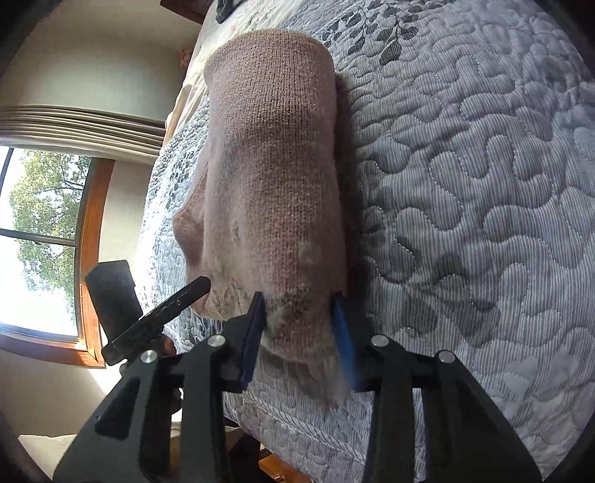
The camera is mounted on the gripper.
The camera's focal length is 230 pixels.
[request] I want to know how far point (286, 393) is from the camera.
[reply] about 20.2 centimetres
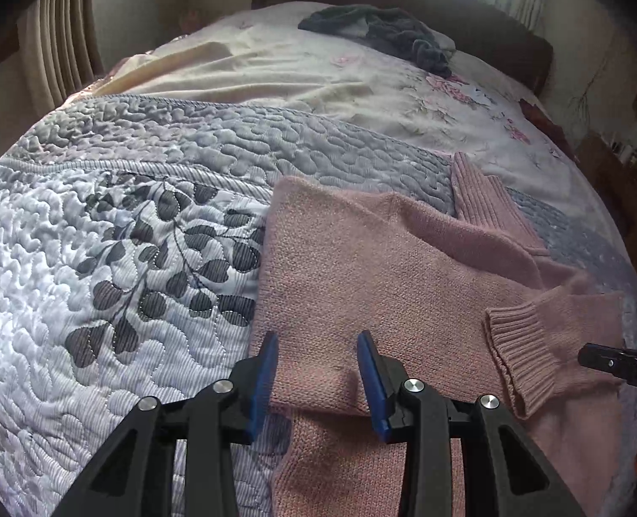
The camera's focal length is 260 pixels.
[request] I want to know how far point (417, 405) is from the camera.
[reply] about 6.7 centimetres
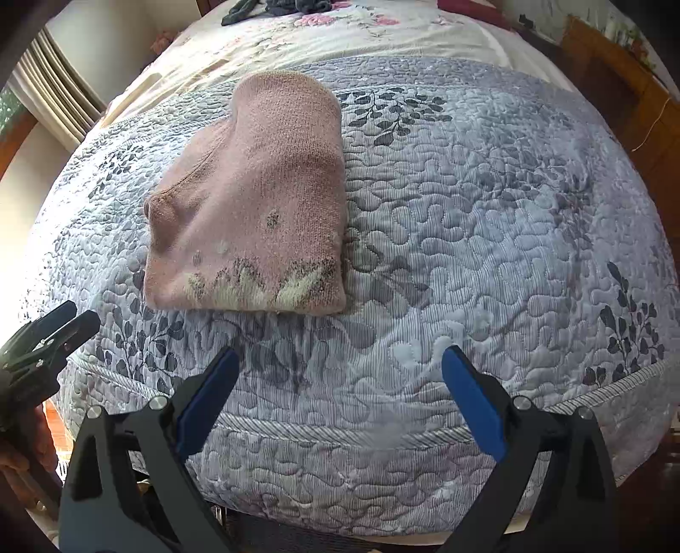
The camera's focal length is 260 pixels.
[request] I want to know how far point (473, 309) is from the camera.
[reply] about 20.2 centimetres
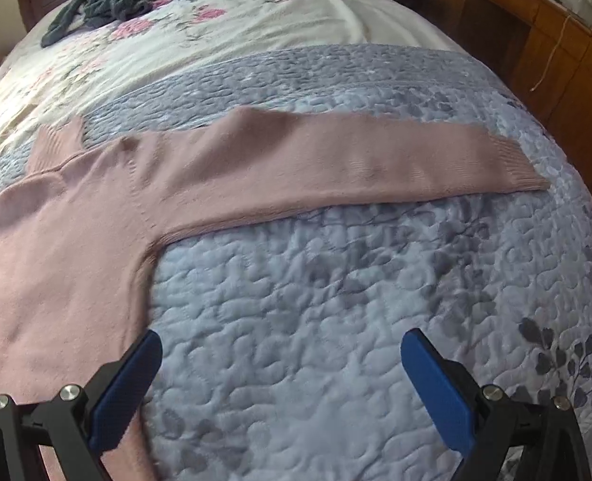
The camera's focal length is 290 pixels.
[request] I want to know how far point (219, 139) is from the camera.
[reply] about 28.0 centimetres
